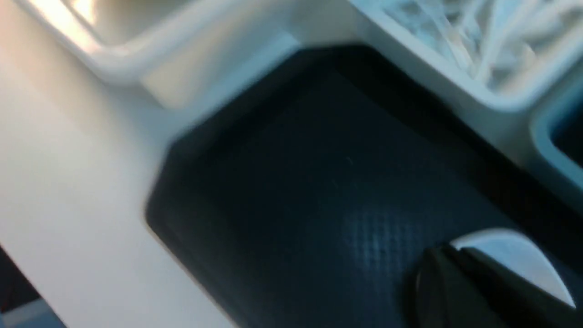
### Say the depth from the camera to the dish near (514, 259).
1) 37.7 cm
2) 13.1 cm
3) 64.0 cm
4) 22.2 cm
1) 37.7 cm

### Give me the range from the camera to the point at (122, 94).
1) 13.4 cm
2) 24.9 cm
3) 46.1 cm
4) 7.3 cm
3) 46.1 cm

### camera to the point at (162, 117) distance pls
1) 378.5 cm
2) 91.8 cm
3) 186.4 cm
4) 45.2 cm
4) 45.2 cm

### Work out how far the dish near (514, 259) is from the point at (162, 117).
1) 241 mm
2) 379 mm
2) 379 mm

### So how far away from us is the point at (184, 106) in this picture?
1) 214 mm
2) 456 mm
2) 456 mm

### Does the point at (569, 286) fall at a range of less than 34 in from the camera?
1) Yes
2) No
1) Yes

